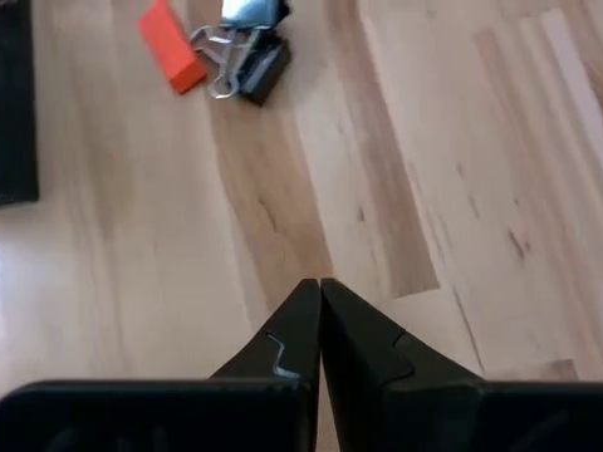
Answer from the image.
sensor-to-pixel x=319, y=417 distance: 6.6 inches.
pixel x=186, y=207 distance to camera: 7.9 inches.
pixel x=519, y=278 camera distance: 6.8 inches.
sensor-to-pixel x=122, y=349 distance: 7.7 inches.
